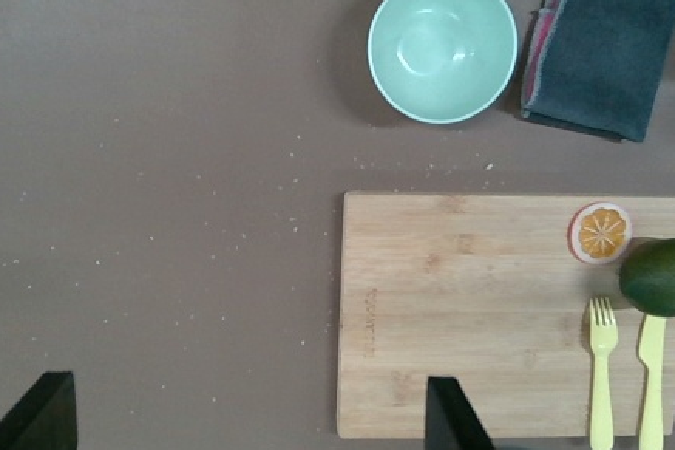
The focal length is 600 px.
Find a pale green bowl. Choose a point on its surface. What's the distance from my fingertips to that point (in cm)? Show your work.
Where the fingertips would meet: pixel (256, 390), depth: about 16.4 cm
Pale green bowl: pixel (440, 39), depth: about 50.6 cm
Forward = object depth - fingertip depth = 50.6 - 16.4 = 34.2 cm
Right of the fingertips: about 13.4 cm
Down from the fingertips: about -17.2 cm
Straight-line distance = sqrt(forward^2 + right^2 + down^2) = sqrt(34.2^2 + 13.4^2 + (-17.2)^2) = 40.6 cm
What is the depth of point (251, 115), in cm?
52.7
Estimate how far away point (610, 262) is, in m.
0.542
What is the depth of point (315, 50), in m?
0.519
